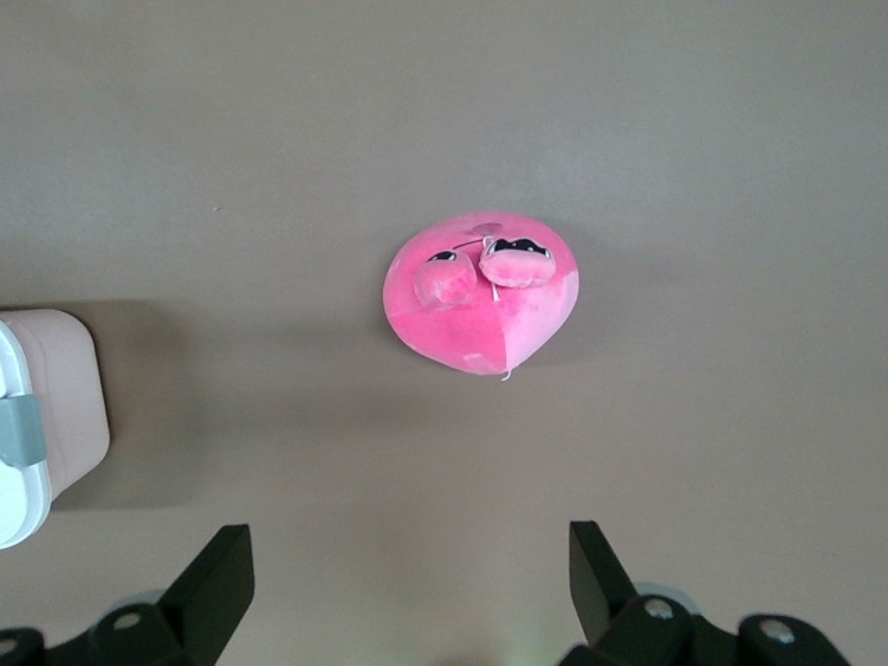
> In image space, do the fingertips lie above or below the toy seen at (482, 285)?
below
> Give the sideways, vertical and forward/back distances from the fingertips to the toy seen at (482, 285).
right by 4.1 cm, up by 6.8 cm and forward by 28.0 cm
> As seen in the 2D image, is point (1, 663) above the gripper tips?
no
